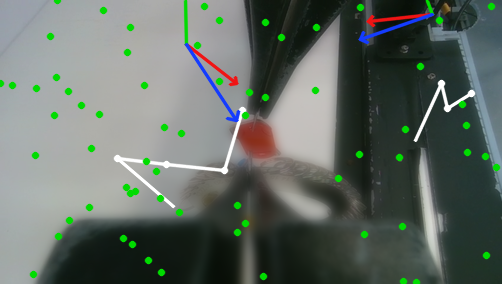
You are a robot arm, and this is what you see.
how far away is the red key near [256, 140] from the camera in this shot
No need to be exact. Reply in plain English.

Estimated at 157 mm.

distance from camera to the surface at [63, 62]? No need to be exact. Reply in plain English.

Somewhere near 495 mm.

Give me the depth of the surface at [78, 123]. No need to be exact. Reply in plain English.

That's 407 mm.

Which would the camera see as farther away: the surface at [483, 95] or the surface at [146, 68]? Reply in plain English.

The surface at [146, 68] is deeper.

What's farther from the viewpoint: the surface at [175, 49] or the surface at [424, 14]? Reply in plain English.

Farther: the surface at [175, 49]

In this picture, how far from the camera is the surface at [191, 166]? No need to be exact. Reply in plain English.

That's 333 mm.

